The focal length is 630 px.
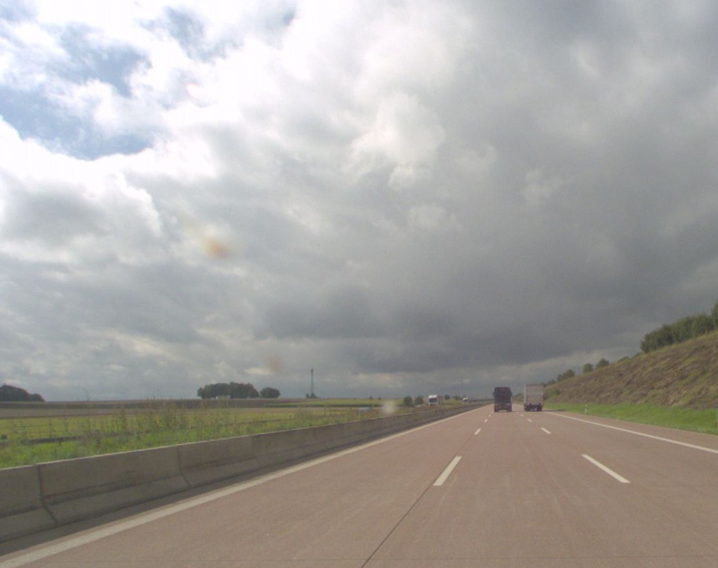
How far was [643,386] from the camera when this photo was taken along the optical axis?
67.4 meters

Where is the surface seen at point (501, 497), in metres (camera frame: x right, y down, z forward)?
(2.22, 3.29, 9.37)

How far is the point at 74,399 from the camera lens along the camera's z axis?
1289 centimetres

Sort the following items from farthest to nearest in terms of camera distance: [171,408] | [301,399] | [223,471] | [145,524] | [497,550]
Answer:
[301,399]
[171,408]
[223,471]
[145,524]
[497,550]

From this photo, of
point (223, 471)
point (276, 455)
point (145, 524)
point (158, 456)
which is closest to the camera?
point (145, 524)

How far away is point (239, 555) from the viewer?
6407 millimetres

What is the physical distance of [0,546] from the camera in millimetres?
7643

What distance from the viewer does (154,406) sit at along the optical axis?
15.9 meters

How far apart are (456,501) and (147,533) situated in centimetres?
416

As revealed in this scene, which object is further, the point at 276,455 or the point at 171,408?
the point at 276,455

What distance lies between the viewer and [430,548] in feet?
20.1

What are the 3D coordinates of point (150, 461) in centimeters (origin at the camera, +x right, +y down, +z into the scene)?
(-344, 303, 1134)

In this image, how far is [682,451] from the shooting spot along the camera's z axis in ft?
52.7

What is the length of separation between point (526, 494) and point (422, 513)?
2.35m

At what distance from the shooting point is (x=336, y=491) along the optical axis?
10.9 metres

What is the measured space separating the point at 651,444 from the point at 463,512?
1351 cm

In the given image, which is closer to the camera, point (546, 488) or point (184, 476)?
point (546, 488)

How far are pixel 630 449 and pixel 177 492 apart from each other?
41.2 feet

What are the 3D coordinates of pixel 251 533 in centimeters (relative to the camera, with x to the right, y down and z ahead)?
(-126, 295, 761)

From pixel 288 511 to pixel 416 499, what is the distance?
6.29 feet

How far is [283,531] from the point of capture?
7584 mm

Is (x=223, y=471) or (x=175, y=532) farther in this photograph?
(x=223, y=471)

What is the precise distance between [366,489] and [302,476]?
9.33 feet
